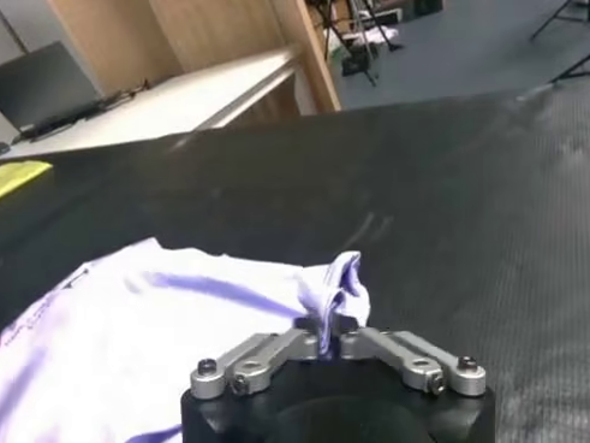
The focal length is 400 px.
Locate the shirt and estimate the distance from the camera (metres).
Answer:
(148, 343), 0.251 metres

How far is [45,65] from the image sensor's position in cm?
145.5

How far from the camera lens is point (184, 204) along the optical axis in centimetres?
50.0

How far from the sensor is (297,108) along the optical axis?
4.171 feet

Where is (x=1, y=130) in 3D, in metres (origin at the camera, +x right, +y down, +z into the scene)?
(-2.300, -0.711, 3.143)

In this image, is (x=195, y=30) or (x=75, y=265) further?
(x=195, y=30)

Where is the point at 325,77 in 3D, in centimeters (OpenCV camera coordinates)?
(8.4, -39.8, 109.9)

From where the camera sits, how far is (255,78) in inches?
41.32

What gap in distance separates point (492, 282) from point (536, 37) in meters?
3.25

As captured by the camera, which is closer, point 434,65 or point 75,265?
point 75,265

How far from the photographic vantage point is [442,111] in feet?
1.44

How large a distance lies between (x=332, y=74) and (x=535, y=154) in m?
3.84

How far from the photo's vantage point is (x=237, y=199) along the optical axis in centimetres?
45.4

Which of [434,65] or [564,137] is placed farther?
[434,65]

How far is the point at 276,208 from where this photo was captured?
0.40 m

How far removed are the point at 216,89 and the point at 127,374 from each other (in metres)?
0.97

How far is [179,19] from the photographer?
1.58 metres

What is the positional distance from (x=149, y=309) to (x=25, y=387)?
3.26 inches
